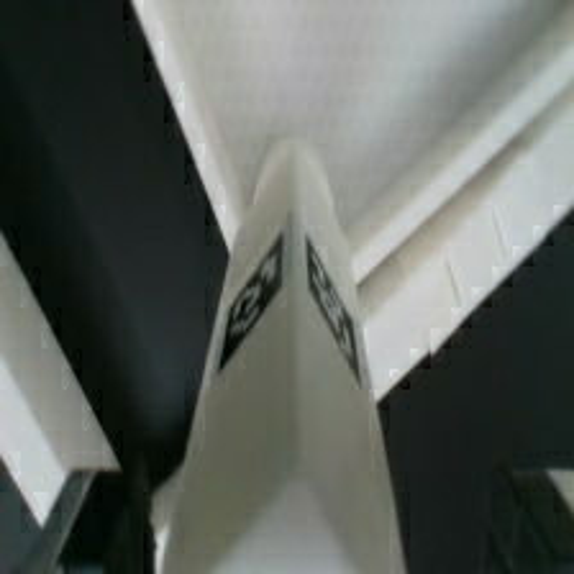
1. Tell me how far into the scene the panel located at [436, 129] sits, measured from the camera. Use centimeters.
Around 17.7 centimeters
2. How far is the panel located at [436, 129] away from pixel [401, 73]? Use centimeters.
Around 2.1 centimeters
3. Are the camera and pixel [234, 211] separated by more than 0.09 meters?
Yes
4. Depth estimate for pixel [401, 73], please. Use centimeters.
Around 17.4 centimeters
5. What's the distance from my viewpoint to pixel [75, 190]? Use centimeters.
Around 18.7 centimeters
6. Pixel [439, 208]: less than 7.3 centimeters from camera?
No
